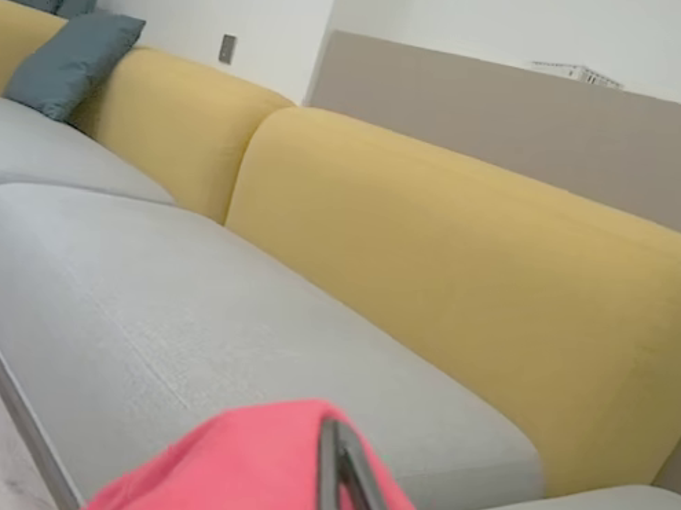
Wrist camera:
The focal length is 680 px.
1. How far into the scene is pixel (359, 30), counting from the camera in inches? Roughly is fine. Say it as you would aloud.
Ninety-three inches.
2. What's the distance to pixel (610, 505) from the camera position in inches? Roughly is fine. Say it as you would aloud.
Thirty-two inches.
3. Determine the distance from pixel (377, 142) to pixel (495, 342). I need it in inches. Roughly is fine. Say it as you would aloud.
Twenty-two inches.
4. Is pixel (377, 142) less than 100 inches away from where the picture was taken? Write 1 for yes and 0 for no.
1
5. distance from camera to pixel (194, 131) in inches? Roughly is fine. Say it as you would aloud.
Seventy-nine inches.
